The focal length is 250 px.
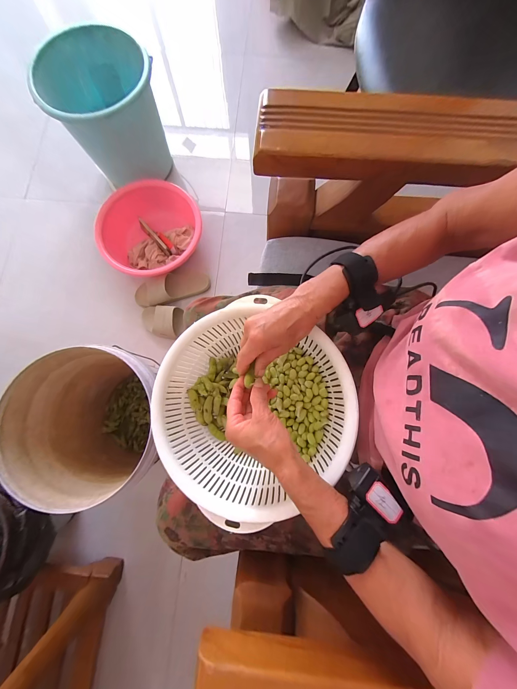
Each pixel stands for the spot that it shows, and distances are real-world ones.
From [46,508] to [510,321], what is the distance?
0.68 m

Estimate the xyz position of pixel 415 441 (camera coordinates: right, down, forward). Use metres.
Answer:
(0.125, 0.077, 0.198)

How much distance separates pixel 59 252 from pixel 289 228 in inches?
34.01

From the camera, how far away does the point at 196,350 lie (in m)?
0.39

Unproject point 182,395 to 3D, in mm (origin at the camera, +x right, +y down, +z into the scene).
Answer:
(-120, 81, 396)

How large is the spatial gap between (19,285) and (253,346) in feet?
3.26

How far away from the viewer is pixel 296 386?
0.37 meters

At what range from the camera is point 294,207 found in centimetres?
44.9

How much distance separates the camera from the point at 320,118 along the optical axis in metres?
0.35

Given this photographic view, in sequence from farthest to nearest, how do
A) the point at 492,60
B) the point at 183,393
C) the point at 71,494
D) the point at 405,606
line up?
1. the point at 492,60
2. the point at 71,494
3. the point at 183,393
4. the point at 405,606

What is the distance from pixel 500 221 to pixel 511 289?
4.26 inches

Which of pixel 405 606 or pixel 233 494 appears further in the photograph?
pixel 233 494

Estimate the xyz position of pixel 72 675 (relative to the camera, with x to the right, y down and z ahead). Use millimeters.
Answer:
(-554, 986, 746)

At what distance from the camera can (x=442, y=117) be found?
0.35 meters

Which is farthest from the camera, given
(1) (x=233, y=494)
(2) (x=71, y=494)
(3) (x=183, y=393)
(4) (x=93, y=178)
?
(4) (x=93, y=178)

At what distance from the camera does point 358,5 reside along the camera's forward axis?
105.7 centimetres

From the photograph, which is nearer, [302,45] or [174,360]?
[174,360]

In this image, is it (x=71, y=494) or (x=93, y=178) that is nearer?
(x=71, y=494)

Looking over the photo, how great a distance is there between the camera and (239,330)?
39.6 cm

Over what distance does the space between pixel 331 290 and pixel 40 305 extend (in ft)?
3.37

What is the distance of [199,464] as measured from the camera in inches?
14.46

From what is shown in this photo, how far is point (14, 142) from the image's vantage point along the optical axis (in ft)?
4.25

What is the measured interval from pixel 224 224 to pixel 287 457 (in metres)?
0.89
